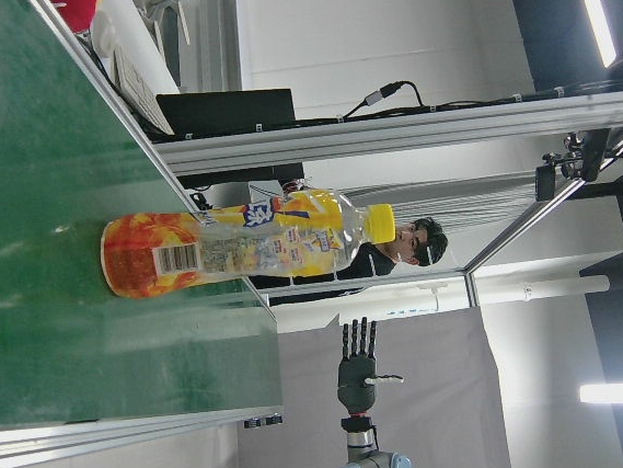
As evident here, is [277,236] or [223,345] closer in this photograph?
[277,236]

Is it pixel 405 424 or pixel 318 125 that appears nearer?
pixel 318 125

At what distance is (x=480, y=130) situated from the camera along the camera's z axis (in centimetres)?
78.2

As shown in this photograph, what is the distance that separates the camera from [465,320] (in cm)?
183.8

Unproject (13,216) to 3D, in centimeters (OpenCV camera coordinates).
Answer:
(-15.7, -0.9, 26.6)

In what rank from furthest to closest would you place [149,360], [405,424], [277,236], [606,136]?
1. [405,424]
2. [606,136]
3. [149,360]
4. [277,236]

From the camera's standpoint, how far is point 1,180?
0.26 metres

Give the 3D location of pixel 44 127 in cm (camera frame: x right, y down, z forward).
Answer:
(-16.2, -6.5, 30.8)

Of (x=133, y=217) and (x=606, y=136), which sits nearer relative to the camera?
(x=133, y=217)

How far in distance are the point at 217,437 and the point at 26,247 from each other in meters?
1.34

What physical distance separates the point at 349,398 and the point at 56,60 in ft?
4.15

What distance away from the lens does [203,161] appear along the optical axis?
745 mm

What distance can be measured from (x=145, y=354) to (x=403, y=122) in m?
0.51

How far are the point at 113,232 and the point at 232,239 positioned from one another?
3.45 inches

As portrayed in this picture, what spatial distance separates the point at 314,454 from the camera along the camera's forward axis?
1.75 metres

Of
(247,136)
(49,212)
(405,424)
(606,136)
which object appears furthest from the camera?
(405,424)

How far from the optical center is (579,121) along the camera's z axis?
78.1 centimetres

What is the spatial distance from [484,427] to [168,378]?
1536 mm

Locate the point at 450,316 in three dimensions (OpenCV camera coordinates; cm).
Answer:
(51.1, 30.2, 184.9)

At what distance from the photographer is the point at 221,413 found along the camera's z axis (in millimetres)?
710

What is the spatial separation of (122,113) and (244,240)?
177mm

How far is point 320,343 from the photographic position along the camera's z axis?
185.7 cm

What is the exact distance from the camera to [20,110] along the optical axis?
11.14 inches
